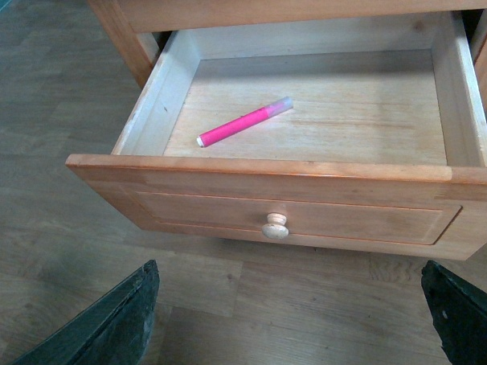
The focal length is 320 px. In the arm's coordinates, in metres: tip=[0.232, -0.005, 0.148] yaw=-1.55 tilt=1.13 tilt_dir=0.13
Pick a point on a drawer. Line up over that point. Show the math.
Drawer: pixel (273, 170)
Where the gripper would land: below the image
Error right in the image ≈ -0.016 m
Error up in the image ≈ 0.112 m
Image right, in the arm's axes = (cos(yaw), sin(yaw)) = (cos(-1.55), sin(-1.55)) = (0.021, -1.000)
Image up, in the arm's axes = (-sin(yaw), cos(yaw)) = (1.000, 0.021)
Move = error right × image right + error up × image up = -0.016 × (0.021, -1.000) + 0.112 × (1.000, 0.021) = (0.112, 0.018) m
Target = tip + move = (0.232, -0.005) + (0.112, 0.018) = (0.344, 0.013) m
Length of the move = √(0.112² + 0.018²) = 0.113 m
Lined up already (within 0.02 m)? 0.113 ≥ 0.02, so no
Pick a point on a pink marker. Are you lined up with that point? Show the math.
Pink marker: pixel (241, 123)
Where the gripper would land: below the image
Error right in the image ≈ -0.069 m
Error up in the image ≈ 0.270 m
Image right, in the arm's axes = (cos(yaw), sin(yaw)) = (cos(-1.55), sin(-1.55)) = (0.021, -1.000)
Image up, in the arm's axes = (-sin(yaw), cos(yaw)) = (1.000, 0.021)
Move = error right × image right + error up × image up = -0.069 × (0.021, -1.000) + 0.270 × (1.000, 0.021) = (0.269, 0.075) m
Target = tip + move = (0.232, -0.005) + (0.269, 0.075) = (0.501, 0.070) m
Length of the move = √(0.269² + 0.075²) = 0.279 m
Lined up (within 0.02 m)? 0.279 ≥ 0.02, so no
